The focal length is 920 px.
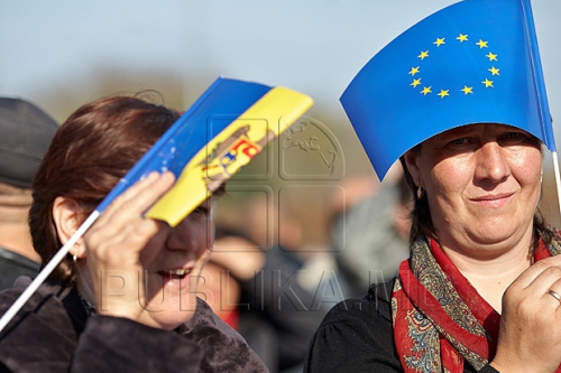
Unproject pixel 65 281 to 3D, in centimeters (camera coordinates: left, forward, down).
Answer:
(50, 214, 22)

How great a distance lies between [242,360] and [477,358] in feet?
2.03

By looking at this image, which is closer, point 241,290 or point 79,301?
point 79,301

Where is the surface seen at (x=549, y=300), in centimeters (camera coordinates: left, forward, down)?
(-67, 230, 29)

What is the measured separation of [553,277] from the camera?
2.34 metres

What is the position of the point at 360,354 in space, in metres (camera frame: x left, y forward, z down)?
(-0.22, 2.52, 0.46)

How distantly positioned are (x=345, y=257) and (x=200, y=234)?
4138mm

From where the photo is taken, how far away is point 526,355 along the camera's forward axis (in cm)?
230

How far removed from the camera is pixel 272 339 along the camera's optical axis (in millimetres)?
5597

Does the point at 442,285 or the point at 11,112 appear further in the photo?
the point at 11,112

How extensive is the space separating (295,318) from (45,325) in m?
3.61

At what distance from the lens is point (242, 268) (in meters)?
5.39

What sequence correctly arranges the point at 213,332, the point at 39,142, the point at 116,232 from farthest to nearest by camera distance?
the point at 39,142
the point at 213,332
the point at 116,232

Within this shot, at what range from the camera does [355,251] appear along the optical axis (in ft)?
19.7

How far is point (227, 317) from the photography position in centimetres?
527

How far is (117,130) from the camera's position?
205 cm

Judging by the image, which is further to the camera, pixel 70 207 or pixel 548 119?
pixel 548 119

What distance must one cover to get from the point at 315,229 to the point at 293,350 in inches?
545

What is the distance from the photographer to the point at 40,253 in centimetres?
219

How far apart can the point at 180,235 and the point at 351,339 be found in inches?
29.6

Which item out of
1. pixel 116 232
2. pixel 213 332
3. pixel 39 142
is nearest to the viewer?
pixel 116 232

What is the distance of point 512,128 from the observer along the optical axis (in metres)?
2.58

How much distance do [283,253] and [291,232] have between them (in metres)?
3.37
